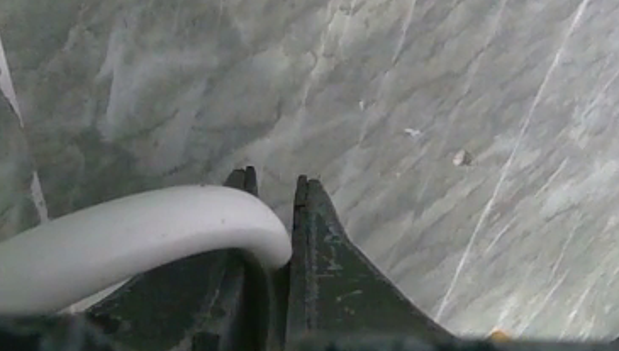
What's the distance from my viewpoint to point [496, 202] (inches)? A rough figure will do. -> 10 inches
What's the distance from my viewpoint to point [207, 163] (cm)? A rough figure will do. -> 15 centimetres
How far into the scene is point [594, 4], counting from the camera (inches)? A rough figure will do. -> 9 inches
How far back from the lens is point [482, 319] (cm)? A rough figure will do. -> 30 centimetres
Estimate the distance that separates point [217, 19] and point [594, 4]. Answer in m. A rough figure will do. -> 0.13 metres
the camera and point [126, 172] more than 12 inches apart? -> no
